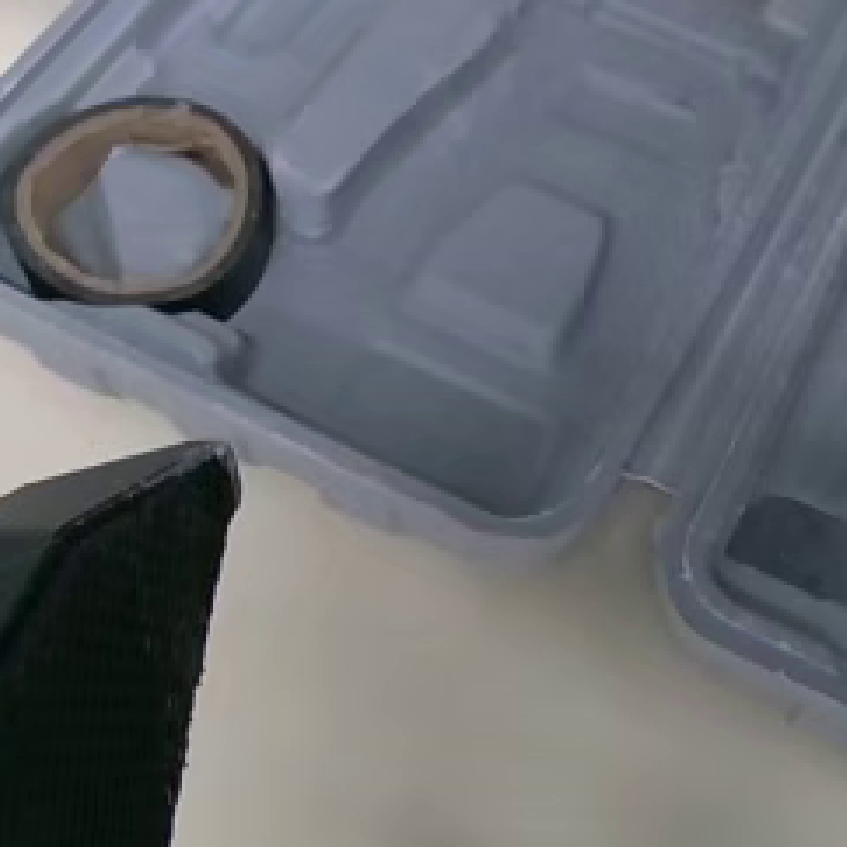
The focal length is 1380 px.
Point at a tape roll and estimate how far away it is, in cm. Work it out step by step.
Position in the image: (190, 131)
Opposite edges: (12, 187), (270, 216)
Size in the image = √((270 − 12)² + (216 − 187)²) = 260 px
Actual size ≈ 4.2 cm
Distance from the camera = focal length × actual size / size in the image = 1380 × 4.2 / 260 = 22.3 cm
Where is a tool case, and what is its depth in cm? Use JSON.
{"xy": [775, 211], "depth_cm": 22.8}
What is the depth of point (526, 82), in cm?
25.2
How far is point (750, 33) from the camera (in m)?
0.259
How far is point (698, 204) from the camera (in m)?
0.239
